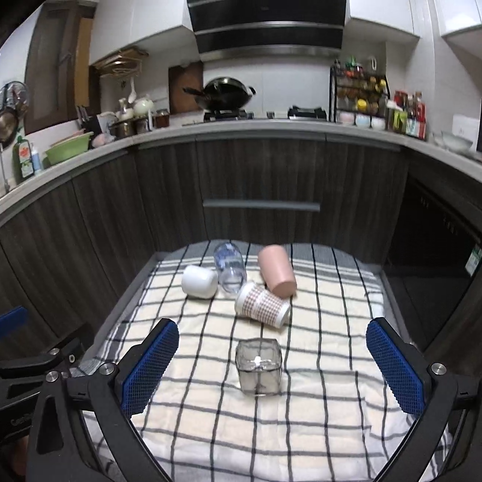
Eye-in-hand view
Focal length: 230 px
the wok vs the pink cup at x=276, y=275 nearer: pink cup
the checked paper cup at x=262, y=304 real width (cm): 6
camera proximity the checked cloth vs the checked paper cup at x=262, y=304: checked cloth
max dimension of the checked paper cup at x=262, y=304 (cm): 10
